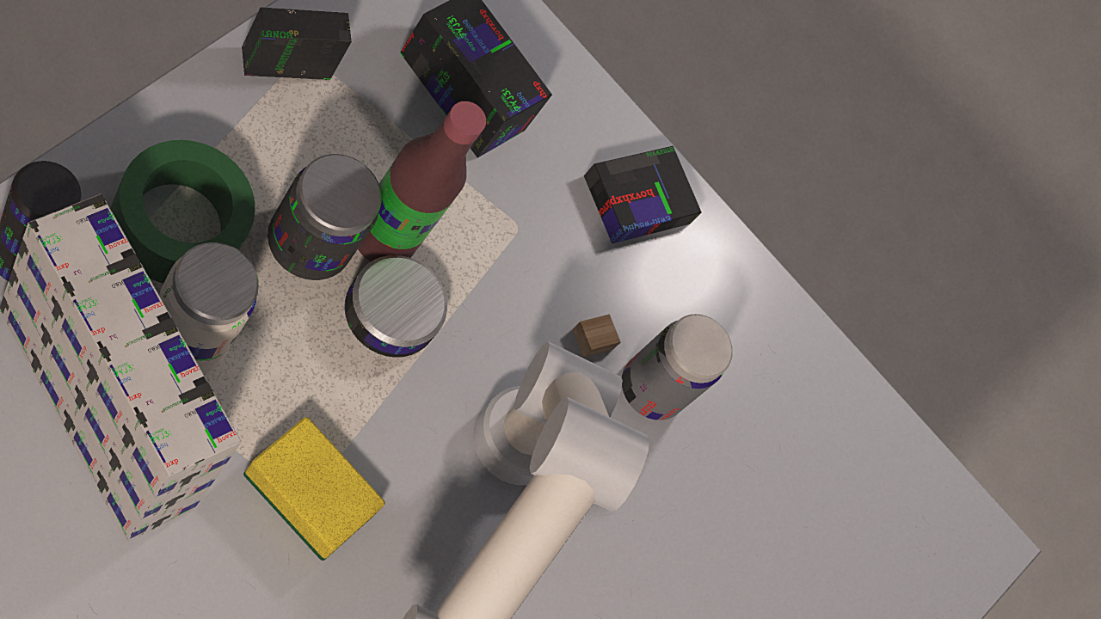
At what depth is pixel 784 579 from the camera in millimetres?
1855

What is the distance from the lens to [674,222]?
6.353ft

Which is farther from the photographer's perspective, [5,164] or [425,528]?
[5,164]

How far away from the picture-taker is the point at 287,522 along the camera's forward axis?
170.5 centimetres

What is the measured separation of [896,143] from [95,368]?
2.009 m

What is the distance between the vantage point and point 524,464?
5.797ft

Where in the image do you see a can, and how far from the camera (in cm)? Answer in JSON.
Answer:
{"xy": [396, 306], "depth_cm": 178.0}

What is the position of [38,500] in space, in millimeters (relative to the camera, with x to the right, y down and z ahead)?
(-405, 151, 1642)

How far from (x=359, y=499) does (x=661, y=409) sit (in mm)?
298

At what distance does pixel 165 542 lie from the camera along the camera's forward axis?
166.6 cm

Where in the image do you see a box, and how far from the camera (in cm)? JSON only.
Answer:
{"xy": [476, 69], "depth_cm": 185.4}

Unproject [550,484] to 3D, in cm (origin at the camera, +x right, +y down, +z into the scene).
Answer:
(0.0, 12.7, 151.2)

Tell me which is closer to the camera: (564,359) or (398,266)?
(564,359)

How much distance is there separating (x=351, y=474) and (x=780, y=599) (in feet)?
1.353

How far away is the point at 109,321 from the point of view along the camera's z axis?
5.027 feet

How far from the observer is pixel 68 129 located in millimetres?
2811

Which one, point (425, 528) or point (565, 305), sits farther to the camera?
point (565, 305)

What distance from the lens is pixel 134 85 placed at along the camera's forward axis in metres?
2.872

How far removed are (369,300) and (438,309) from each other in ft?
0.202
